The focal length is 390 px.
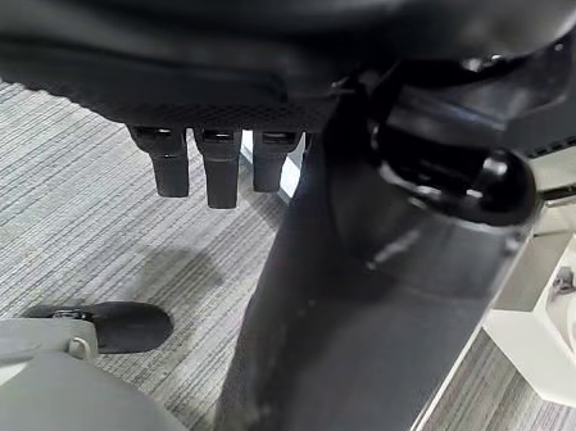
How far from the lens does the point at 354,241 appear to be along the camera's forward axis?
0.217 feet

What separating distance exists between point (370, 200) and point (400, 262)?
0.011 m

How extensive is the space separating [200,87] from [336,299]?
0.043 metres

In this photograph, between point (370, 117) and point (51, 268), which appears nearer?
point (370, 117)

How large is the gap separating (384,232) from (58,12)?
0.056 m

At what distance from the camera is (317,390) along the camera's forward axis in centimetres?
7.7

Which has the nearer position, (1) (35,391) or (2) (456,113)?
(2) (456,113)

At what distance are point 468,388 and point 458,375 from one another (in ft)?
0.120

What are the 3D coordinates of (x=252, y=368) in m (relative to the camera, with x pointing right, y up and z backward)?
(-0.008, -0.033, -0.085)

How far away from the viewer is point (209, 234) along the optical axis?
657 mm

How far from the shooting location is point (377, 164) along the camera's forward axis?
61mm

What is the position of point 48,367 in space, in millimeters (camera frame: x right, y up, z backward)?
(-139, -88, -221)

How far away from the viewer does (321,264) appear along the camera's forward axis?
7.1 cm

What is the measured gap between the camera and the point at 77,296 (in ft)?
1.860

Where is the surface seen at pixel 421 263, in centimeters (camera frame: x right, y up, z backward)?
(2.1, -0.8, -6.3)

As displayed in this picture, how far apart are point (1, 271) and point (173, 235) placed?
243 mm

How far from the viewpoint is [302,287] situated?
7.5cm

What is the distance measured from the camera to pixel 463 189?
2.46 inches

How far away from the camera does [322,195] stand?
0.068 m

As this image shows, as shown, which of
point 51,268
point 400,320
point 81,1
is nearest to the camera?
point 81,1

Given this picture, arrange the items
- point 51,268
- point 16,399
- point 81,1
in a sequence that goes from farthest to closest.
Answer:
point 51,268
point 16,399
point 81,1

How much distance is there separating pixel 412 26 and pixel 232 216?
0.638m

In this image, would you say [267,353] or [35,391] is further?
[35,391]
